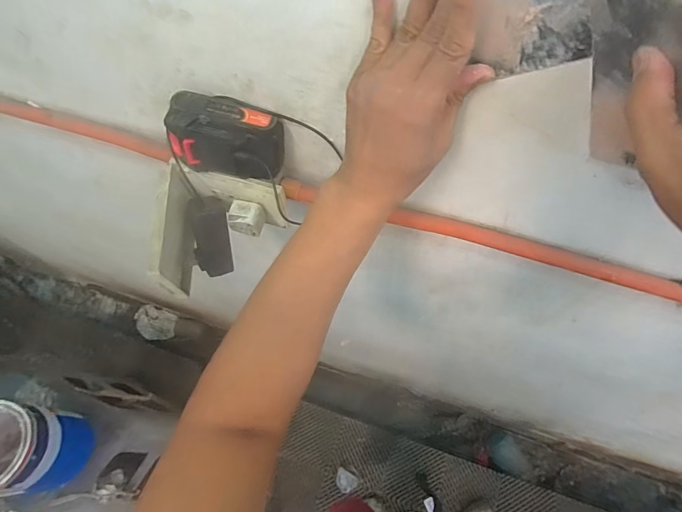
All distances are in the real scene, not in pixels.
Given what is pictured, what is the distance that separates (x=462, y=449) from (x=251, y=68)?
5.380 ft

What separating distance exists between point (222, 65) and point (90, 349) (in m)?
1.620

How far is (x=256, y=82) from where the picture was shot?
38.9 centimetres

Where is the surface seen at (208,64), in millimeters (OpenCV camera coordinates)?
(-125, -183, 389)

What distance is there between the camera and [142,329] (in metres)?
1.829

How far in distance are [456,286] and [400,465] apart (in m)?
1.054

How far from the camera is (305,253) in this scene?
1.099 feet

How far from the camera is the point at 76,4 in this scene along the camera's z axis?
0.388 metres

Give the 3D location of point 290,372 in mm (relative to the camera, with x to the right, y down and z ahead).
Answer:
(-43, 102, 343)

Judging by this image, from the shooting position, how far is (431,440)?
162.0 centimetres

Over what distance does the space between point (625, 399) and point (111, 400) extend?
1312 mm

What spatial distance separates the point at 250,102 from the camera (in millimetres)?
413

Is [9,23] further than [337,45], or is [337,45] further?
[9,23]

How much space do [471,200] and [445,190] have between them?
1.26 inches

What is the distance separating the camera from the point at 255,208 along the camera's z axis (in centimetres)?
46.1

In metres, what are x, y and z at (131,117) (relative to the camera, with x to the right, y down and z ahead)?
(-0.259, -0.172, 0.515)

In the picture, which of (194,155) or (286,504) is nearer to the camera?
(194,155)

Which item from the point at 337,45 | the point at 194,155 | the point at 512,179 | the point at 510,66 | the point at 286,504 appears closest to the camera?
the point at 510,66

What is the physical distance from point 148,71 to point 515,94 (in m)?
0.367

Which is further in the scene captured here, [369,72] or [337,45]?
[337,45]

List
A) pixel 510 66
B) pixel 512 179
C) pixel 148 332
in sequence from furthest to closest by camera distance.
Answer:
pixel 148 332
pixel 512 179
pixel 510 66

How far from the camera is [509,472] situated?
1.453 meters

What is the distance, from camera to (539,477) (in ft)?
5.012
